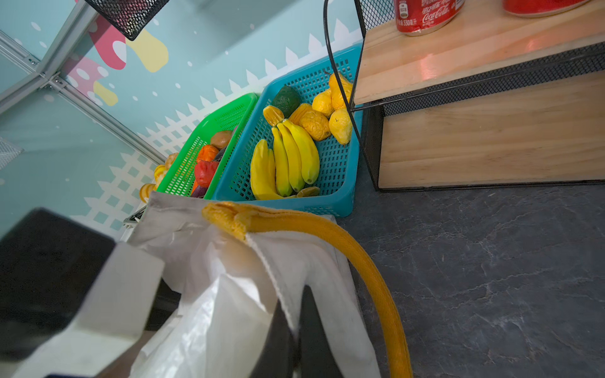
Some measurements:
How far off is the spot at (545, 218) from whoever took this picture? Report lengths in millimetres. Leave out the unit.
231
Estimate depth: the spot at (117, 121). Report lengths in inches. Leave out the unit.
30.0
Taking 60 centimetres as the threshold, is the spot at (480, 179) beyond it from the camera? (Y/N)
N
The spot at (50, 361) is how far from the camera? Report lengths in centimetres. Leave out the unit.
6.7
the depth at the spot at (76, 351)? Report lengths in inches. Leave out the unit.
2.6
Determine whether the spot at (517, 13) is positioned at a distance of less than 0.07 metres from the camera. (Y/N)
N
